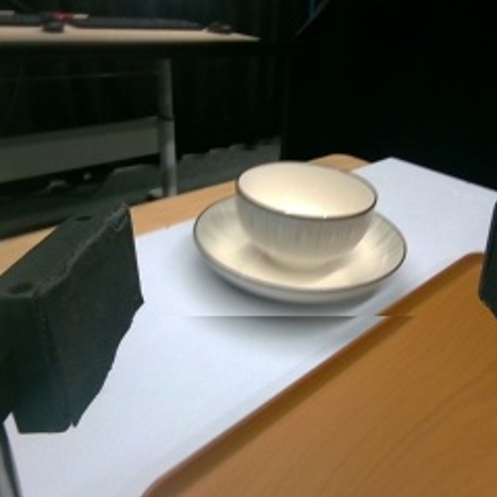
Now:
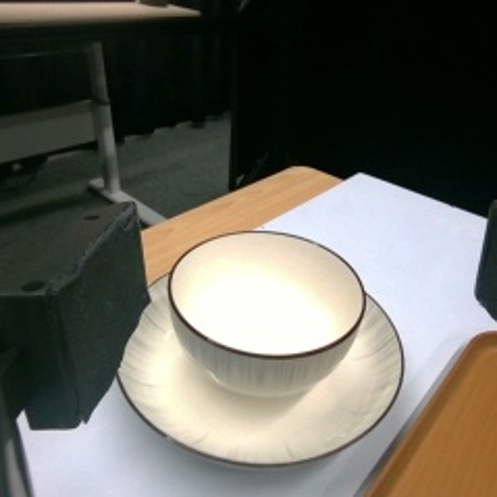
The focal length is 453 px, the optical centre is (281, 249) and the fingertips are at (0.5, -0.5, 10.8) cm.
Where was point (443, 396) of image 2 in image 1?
[437, 283]
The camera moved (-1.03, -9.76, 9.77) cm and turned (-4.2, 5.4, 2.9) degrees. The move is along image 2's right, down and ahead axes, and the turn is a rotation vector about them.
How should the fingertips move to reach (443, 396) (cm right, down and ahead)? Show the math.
Match in image 1: (437, 283)
Lens distortion: small
With the camera's turn undone = (437, 283) rotated by (4.2, -5.4, -2.9) degrees = (391, 243)
Shift in y = 243 - 396 = -153 px
Pixels from centre = 243 - 249 = -6 px
Depth = (focal length * move down - pixels from centre * move ahead) / shift = (453 * (-9.76) - (-6) * 9.77) / (-153) = (-4421.28 - (-58.62)) / (-153) = -4362.66 / (-153) = 28.5 cm
Right of the camera = (x - centre x) * depth / focal length = (443 - 281) * 28.5 / 453 = 10.2 cm
Down from the camera = (y - centre y) * depth / focal length = (396 - 249) * 28.5 / 453 = 9.2 cm
From the fingertips = (right, down, depth) - fingertips = (10.2, 9.2, 28.5) - (0.5, -0.5, 10.8) = (9.7, 9.7, 17.7) cm
Between the fingers? no
